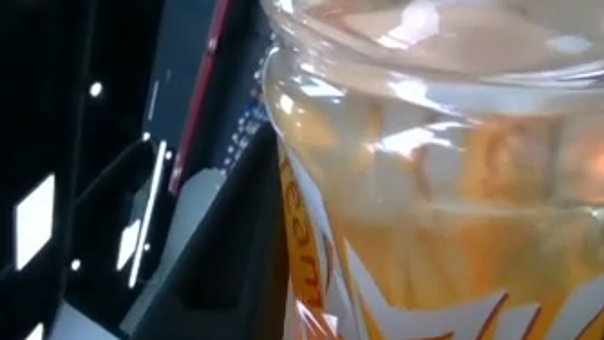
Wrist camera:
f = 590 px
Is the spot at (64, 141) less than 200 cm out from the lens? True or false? False.
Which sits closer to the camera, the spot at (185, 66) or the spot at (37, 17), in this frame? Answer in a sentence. The spot at (185, 66) is in front.
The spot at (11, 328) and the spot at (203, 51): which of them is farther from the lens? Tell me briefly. The spot at (11, 328).
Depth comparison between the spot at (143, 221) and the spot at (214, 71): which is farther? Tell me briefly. The spot at (143, 221).
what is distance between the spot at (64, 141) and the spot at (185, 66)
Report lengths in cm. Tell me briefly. Estimated: 187 cm.
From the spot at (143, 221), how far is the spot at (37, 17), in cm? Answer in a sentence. It comes to 220 cm.
